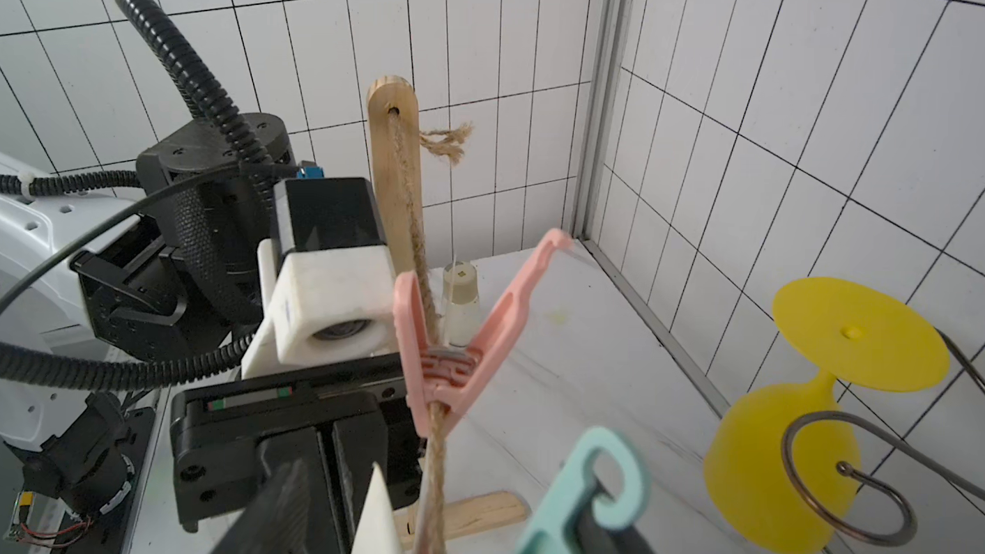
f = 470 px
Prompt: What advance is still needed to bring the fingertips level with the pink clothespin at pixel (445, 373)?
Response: Around 3.3 centimeters forward.

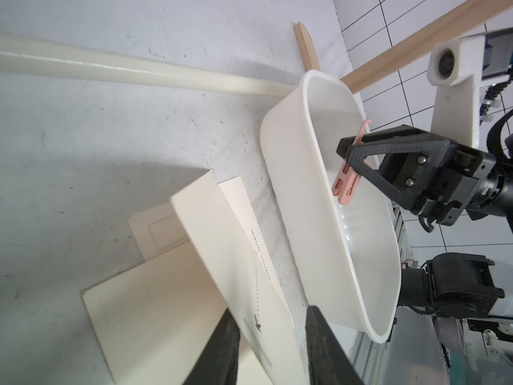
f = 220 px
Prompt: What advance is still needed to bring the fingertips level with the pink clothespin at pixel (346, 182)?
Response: Around 13.7 centimeters forward.

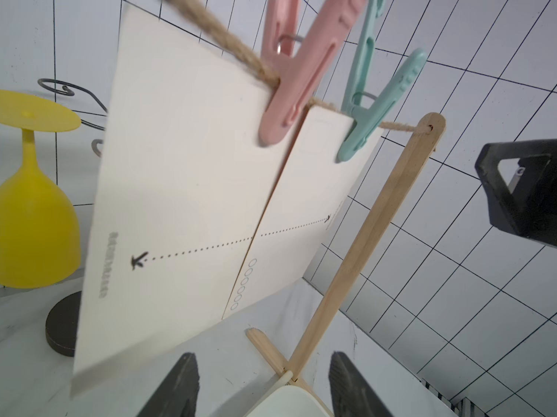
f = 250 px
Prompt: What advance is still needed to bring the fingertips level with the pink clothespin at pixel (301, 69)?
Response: Around 3.5 centimeters forward.

